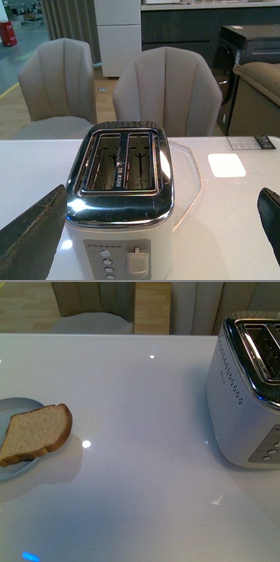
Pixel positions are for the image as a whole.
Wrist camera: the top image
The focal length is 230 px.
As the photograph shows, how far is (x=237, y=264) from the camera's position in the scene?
41.6 cm

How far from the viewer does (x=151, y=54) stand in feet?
3.501

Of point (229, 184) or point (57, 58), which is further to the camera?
point (57, 58)

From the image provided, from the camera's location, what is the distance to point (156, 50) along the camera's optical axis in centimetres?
107.5

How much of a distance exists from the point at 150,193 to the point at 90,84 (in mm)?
1171

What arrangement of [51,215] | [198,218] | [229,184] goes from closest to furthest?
[51,215] → [198,218] → [229,184]

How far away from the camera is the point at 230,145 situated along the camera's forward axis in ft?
2.367

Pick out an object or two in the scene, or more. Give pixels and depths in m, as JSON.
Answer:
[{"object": "toaster", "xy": [123, 204], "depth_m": 0.288}]

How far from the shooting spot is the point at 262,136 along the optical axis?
751mm

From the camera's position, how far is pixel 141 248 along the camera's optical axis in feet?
0.960

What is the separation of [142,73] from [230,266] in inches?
33.64

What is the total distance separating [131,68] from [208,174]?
2.100 feet

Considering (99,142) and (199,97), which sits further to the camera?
(199,97)

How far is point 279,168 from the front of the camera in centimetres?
63.4

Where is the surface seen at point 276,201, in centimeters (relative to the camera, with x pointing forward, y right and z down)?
(8.8, 5.3, 2.4)

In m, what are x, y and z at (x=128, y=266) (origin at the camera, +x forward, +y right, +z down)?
(0.290, -0.014, 0.160)

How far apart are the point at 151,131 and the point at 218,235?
0.253 m

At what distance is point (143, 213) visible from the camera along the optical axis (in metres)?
0.278
